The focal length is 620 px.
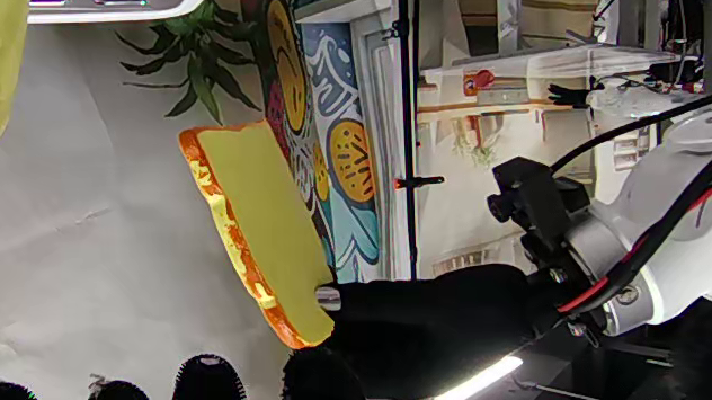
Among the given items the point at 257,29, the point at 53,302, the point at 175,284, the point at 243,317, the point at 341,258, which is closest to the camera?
the point at 53,302

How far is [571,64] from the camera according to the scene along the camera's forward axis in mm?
2852

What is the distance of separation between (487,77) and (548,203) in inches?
111.77

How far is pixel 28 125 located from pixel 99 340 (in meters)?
0.334

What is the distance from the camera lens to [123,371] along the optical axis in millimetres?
865

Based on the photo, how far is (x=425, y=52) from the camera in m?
2.699

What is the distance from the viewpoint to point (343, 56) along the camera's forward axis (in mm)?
1433

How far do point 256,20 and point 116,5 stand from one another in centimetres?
93.9

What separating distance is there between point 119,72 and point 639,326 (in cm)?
83.8

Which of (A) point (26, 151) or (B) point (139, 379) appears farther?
(B) point (139, 379)

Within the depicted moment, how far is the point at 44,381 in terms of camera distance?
76.4 centimetres

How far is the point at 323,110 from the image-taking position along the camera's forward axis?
1.381m

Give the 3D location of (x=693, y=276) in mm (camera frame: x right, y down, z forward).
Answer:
(173, 41, 366)

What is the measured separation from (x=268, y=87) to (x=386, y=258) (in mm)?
480

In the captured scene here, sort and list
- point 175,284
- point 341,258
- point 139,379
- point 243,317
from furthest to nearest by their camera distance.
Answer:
point 341,258, point 243,317, point 175,284, point 139,379

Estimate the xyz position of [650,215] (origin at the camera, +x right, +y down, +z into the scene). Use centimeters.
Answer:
(15.4, 0.9, 37.2)

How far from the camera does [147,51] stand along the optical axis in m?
1.010

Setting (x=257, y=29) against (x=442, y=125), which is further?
(x=442, y=125)

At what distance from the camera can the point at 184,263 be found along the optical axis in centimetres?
99.8

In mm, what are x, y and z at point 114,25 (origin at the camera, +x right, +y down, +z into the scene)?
(-400, -291, 969)

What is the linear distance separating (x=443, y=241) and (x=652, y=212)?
246.6 cm

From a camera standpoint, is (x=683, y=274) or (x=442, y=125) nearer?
(x=683, y=274)

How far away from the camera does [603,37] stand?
2.702 metres
